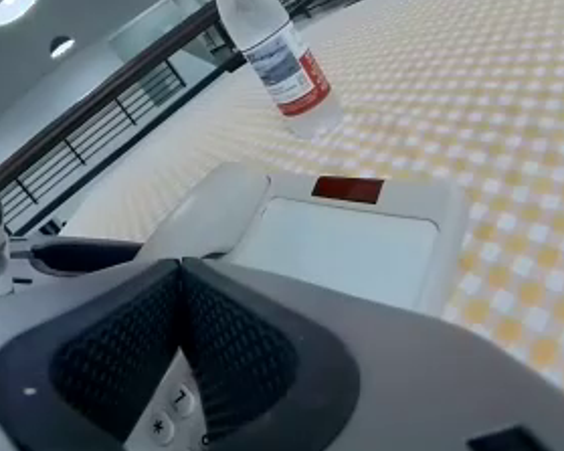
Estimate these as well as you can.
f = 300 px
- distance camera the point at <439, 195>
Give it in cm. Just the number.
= 12.5
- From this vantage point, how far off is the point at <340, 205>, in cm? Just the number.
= 15.3
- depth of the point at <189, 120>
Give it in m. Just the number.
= 0.689
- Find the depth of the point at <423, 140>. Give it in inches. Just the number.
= 9.8
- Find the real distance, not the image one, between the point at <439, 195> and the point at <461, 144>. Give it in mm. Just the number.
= 129
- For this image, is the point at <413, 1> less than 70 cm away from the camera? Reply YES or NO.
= YES
